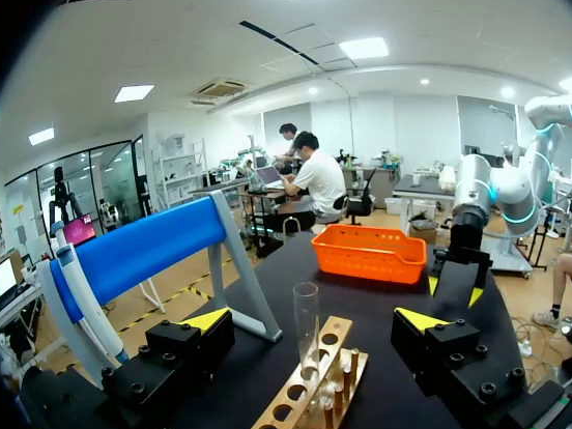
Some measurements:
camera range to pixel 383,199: 3.720 m
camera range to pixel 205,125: 5.045 m
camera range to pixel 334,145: 5.353 m
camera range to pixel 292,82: 3.719 m
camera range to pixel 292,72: 3.370 m
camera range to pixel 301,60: 2.877 m
